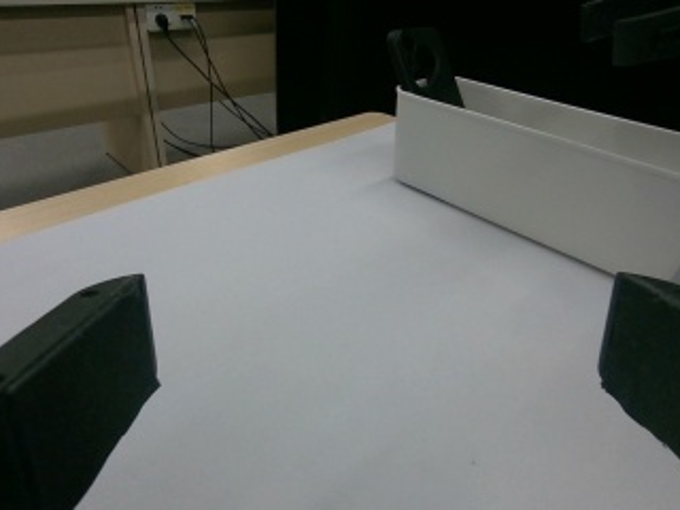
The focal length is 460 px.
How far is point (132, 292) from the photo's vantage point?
8.1cm

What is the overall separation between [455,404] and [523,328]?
9.0 centimetres

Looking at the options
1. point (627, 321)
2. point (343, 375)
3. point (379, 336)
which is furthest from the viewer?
point (379, 336)

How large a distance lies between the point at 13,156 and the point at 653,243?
2.39m

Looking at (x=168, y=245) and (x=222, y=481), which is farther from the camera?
(x=168, y=245)

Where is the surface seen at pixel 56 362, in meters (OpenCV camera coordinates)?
(-0.038, 0.015, 0.062)

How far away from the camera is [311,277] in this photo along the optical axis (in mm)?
348

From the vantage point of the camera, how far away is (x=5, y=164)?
75.71 inches

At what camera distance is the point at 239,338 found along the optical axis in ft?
0.95

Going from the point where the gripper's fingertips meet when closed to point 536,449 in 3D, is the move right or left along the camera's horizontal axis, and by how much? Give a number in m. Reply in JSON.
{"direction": "right", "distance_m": 0.093}

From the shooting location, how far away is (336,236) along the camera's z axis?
0.40 meters

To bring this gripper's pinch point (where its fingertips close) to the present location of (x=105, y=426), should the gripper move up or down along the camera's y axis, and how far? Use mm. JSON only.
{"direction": "down", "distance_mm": 19}

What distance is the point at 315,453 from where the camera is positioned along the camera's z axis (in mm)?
229

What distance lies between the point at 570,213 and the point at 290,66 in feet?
4.48

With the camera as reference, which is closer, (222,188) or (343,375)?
(343,375)

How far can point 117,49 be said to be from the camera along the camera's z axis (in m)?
1.48

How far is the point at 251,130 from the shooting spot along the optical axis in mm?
2148

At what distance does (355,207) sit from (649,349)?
36.9 cm

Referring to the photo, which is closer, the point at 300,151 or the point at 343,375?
the point at 343,375

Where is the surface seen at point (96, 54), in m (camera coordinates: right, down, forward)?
(-0.766, -0.632, 1.441)

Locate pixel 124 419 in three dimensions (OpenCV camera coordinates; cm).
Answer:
(-3.6, 2.8, 7.7)

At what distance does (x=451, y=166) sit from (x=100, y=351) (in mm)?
393

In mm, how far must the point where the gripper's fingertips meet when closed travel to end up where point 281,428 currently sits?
156

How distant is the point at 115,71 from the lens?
150.5 cm

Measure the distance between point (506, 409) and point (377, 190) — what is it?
0.27 metres

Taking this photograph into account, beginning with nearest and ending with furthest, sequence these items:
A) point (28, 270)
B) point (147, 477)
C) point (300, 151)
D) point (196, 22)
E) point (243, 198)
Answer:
point (147, 477)
point (28, 270)
point (243, 198)
point (300, 151)
point (196, 22)

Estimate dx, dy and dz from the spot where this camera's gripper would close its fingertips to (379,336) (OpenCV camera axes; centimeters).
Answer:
(1.6, 4.5, 18.6)
